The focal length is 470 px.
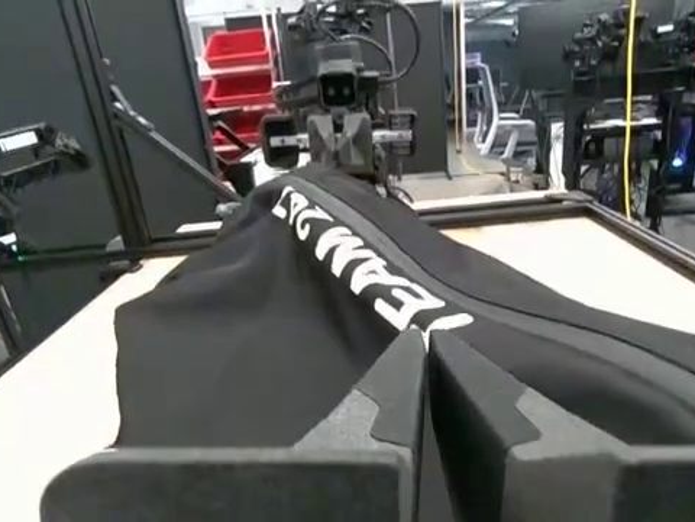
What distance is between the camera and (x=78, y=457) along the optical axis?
1.178 feet

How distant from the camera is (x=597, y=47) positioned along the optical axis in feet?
6.45

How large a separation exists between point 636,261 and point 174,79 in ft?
5.01

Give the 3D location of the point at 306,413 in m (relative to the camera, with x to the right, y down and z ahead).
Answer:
(-0.021, 0.079, 0.245)

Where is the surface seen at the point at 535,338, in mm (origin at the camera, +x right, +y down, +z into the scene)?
(79, 33, 193)

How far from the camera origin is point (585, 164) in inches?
94.84

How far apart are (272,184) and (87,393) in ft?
0.83

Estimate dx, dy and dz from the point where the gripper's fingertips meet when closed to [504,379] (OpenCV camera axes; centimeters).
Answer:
(0.9, 0.0, -3.2)

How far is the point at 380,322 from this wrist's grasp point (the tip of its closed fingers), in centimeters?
13.6

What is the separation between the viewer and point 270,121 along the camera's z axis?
0.57 metres

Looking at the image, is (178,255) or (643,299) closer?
(643,299)

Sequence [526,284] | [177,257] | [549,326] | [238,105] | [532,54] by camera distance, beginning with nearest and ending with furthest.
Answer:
1. [549,326]
2. [526,284]
3. [177,257]
4. [532,54]
5. [238,105]

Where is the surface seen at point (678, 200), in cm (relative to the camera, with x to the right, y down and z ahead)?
(257.6, -46.9, 348.9)

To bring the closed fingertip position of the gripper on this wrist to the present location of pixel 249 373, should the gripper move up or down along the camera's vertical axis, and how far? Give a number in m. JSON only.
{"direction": "down", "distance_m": 0.048}

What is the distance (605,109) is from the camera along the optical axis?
88.25 inches

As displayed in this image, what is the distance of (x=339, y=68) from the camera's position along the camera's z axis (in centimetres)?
55.5

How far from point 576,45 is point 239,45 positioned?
2.56 metres

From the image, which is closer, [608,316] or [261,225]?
[608,316]

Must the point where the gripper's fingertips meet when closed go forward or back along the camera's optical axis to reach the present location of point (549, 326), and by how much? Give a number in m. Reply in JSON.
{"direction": "forward", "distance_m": 0.091}

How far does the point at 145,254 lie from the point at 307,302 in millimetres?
565

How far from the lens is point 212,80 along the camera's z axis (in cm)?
367.6

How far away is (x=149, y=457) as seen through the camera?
3.6 cm

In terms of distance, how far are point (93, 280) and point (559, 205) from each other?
0.78 metres

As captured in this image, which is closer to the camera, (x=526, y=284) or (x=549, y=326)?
(x=549, y=326)

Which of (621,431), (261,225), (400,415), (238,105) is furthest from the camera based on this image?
(238,105)

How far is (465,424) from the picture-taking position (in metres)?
0.07
